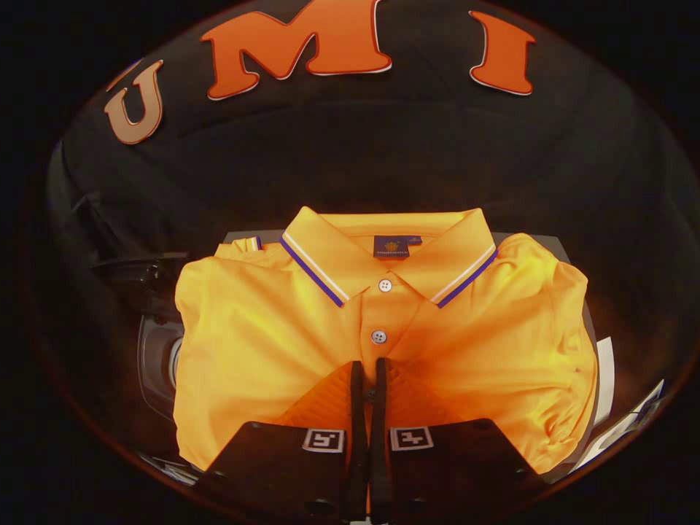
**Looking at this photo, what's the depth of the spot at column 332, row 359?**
5 in, roughly.

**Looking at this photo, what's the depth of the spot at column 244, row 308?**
6 in, roughly.

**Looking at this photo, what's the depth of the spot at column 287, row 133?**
18 in, roughly.

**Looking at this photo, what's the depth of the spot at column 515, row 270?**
6 in, roughly.

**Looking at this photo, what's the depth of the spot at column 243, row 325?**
6 in, roughly.

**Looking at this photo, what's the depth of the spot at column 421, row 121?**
16 in, roughly.

